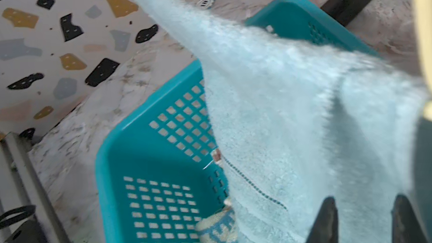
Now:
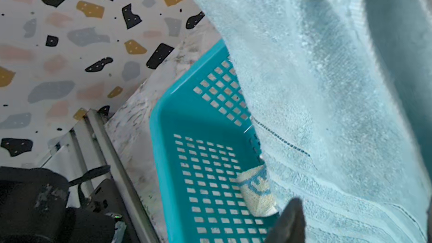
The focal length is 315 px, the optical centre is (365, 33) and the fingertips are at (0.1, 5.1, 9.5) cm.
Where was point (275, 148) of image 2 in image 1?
[248, 198]
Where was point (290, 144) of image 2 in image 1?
[266, 195]
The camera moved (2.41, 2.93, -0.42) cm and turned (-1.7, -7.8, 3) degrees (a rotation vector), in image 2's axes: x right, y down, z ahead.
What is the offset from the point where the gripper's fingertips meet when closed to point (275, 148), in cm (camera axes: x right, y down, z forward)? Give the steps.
Same point in image 1: (248, 198)
Lens distortion: small, but non-square pixels can throw off triangulation
Depth ≈ 26.9 cm
Right of the camera ≈ -7.7 cm
Down from the camera ≈ 9.2 cm
Offset = (right, down, depth) - fingertips = (-7.7, 9.2, 26.9) - (0.1, 5.1, 9.5) = (-7.8, 4.1, 17.4) cm
Between the fingers? no
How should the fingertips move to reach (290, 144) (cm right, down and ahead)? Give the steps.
Same point in image 1: (266, 195)
Lens distortion: small
Corrected for the turn = (266, 195) rotated by (1.7, 7.8, -3) degrees = (320, 182)
Shift in y = 182 - 144 = 38 px
Pixels from centre = 182 - 33 = 149 px
Depth = (focal length · move down - pixels from centre · move ahead) / shift = (315 · 2.93 - 149 · (-0.42)) / 38 = (922.95 - (-62.58)) / 38 = 985.53 / 38 = 25.9 cm
Right of the camera ≈ -6.2 cm
Down from the camera ≈ 8.5 cm
Offset = (right, down, depth) - fingertips = (-6.2, 8.5, 25.9) - (0.1, 5.1, 9.5) = (-6.3, 3.4, 16.4) cm
Between the fingers? no
